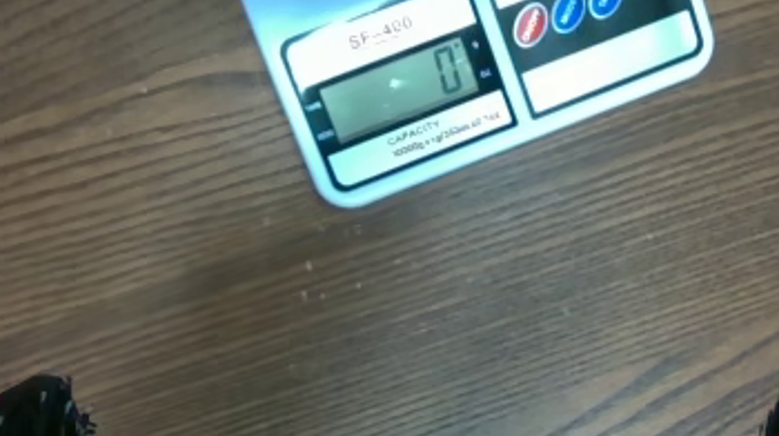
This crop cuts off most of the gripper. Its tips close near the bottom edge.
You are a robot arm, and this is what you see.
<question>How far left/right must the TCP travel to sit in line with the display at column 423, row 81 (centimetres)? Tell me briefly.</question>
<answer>Probably 0.3 centimetres left.</answer>
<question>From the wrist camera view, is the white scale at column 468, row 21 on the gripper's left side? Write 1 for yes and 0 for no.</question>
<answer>0</answer>
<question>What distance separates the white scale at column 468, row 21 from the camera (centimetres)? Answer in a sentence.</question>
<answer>That's 24.9 centimetres.</answer>
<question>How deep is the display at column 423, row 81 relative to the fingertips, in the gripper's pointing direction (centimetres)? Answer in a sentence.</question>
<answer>That'd be 16.6 centimetres.</answer>
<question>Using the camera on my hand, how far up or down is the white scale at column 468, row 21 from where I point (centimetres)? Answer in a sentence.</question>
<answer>I'd say 0.7 centimetres up.</answer>
